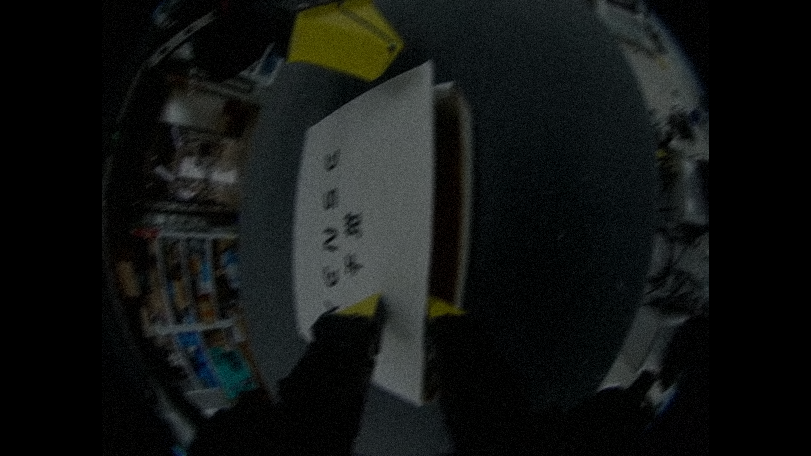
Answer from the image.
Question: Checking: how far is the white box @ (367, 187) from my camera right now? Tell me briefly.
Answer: Maybe 10.9 centimetres.

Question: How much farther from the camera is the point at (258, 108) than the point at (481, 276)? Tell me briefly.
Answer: Depth difference is 217.7 centimetres.

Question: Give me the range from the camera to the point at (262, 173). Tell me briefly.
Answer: 30.8 centimetres, roughly.

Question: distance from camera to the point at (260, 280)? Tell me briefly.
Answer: Its depth is about 30.8 centimetres.

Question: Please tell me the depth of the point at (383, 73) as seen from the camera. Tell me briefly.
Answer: I'd estimate 16.3 centimetres.

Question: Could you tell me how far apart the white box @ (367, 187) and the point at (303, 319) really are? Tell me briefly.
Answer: My estimate is 14.1 centimetres.

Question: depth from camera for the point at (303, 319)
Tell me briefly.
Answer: The point at (303, 319) sits about 16.3 centimetres away.

